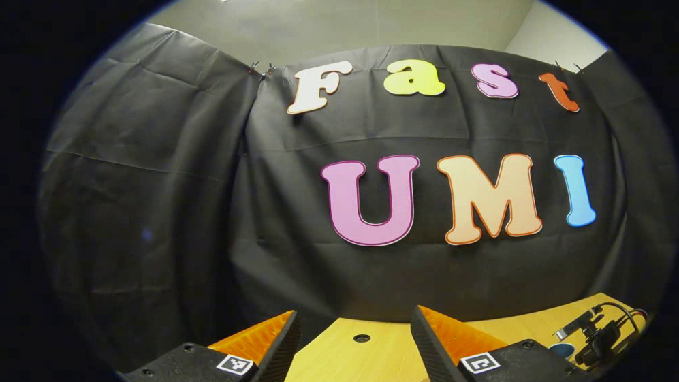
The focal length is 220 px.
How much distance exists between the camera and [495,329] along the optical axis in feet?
1.41

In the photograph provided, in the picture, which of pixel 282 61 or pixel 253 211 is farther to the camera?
pixel 282 61

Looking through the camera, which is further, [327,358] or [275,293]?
[275,293]

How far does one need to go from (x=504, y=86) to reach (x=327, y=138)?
83.0 cm

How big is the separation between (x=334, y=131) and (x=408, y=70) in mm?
482

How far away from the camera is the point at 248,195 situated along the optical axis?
34.57 inches

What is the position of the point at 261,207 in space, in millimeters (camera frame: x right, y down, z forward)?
(-322, 70, 851)

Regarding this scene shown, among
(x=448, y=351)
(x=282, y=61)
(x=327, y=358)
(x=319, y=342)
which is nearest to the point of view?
(x=448, y=351)

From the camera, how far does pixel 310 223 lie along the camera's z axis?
30.41 inches

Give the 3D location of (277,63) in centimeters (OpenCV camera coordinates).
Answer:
(-43.0, -98.4, 119.4)

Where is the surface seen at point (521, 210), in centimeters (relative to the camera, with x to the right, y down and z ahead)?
(60.6, 5.2, 54.1)

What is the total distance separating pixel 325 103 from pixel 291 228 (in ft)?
1.98

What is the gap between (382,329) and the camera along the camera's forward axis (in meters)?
0.59

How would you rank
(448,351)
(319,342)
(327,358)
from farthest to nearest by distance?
(319,342), (327,358), (448,351)

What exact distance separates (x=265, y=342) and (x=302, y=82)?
114.6 centimetres

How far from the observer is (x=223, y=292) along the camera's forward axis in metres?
0.75

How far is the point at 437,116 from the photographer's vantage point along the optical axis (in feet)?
2.28

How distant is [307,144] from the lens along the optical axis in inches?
33.00

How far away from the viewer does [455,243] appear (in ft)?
1.99

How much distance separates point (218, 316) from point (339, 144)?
3.121 ft

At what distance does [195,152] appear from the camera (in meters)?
0.74

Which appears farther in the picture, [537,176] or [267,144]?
[267,144]

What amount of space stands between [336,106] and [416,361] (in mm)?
1032
